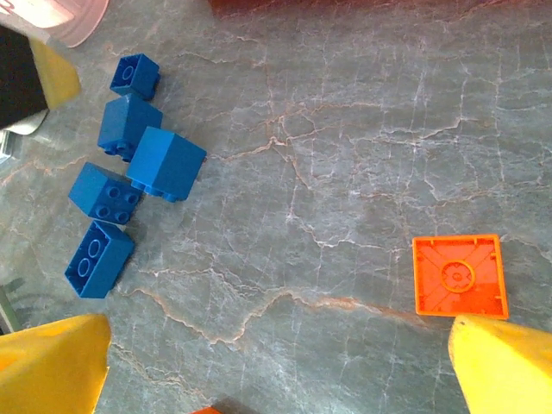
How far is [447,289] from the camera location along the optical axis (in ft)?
0.448

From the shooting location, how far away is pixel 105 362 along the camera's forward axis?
3.59 inches

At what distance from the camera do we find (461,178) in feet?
0.508

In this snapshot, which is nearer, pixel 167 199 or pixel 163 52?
pixel 167 199

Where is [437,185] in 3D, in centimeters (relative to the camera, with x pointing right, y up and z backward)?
(7.5, 0.9, -15.9)

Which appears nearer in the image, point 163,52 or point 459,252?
point 459,252

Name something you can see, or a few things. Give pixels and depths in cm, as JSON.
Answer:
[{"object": "orange square plate", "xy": [458, 274], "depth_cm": 13.7}]

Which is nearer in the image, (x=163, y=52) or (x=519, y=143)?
(x=519, y=143)

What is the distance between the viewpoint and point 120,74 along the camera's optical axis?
0.293 metres

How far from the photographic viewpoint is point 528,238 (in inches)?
5.36

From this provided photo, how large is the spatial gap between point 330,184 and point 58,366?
14.6cm

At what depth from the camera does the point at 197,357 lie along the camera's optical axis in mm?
200

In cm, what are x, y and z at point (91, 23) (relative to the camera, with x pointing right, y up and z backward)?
(-21.9, 21.1, -38.9)

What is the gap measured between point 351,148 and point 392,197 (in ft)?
0.122

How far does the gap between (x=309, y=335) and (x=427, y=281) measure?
65 millimetres

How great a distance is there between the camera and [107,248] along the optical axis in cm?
23.4

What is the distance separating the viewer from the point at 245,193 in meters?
0.215
